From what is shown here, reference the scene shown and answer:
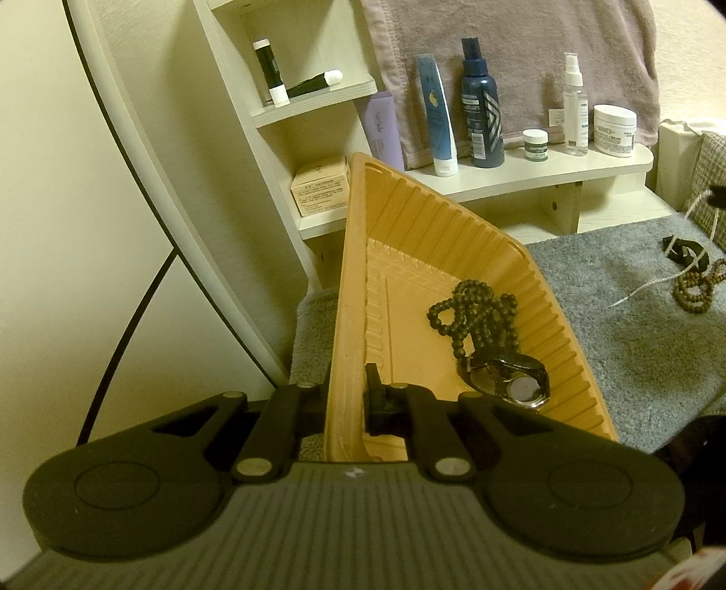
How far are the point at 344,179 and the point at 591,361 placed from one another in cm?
30.6

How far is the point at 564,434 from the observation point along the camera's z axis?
0.206 ft

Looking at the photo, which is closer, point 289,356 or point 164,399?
point 164,399

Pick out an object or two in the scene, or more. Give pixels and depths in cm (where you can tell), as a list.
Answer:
- brown bead bracelet (697, 290)
- dark bead necklace (472, 312)
- chain (715, 219)
- small box (320, 191): 35.3 cm
- orange ribbed tray (358, 253): 16.6 cm
- cream shelf (521, 170): 33.1 cm

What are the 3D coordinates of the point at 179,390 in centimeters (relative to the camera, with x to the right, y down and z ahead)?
(-20.8, 12.2, 35.2)

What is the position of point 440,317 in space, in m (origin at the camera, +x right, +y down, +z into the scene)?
(0.071, 0.023, 0.270)

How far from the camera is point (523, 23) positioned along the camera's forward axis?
262 millimetres

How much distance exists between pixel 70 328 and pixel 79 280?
48 millimetres

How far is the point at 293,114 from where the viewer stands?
0.900 ft

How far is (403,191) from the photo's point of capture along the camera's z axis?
0.918ft

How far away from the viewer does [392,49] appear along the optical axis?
0.970 feet

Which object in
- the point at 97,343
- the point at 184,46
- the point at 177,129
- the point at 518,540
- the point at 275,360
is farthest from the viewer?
the point at 275,360

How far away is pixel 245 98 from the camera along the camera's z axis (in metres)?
0.269

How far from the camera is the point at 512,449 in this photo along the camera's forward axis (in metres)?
0.060

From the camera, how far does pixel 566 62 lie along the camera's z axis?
26.6 cm

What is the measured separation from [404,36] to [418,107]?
0.086m

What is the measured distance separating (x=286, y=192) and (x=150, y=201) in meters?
0.189

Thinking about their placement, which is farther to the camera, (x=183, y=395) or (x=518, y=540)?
(x=183, y=395)
